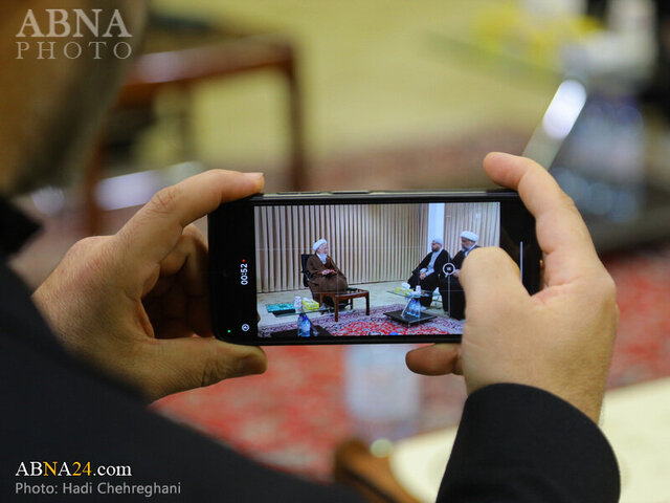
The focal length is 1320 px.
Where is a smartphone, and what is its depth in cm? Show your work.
Position in the image: (356, 262)
Edges: (211, 281), (535, 240)
Apparent size = sqrt((535 - 211)^2 + (281 - 240)^2) = 327 px
Actual size ≈ 15.0 cm
Depth = focal length * actual size / apparent size = 1320 * 15.0 / 327 = 60.6 cm
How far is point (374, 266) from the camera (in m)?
0.612
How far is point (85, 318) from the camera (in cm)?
58.7
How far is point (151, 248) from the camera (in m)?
0.583
